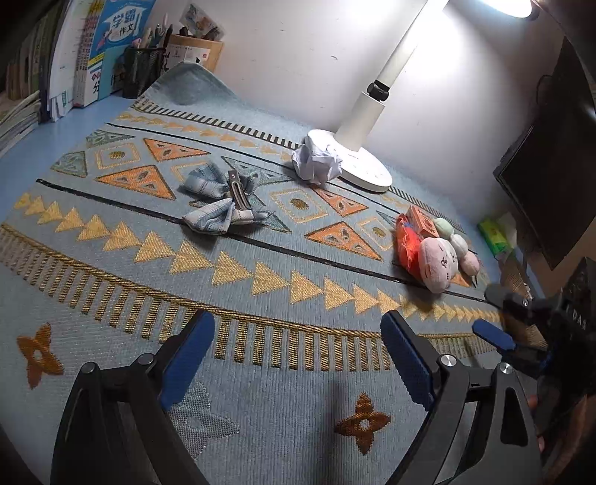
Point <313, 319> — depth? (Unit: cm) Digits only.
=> 14.5
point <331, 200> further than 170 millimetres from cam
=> yes
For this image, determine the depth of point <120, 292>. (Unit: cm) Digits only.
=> 10.0
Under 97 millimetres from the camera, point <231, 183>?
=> no
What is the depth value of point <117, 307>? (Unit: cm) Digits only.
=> 9.5
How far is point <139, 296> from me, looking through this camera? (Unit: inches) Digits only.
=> 4.1
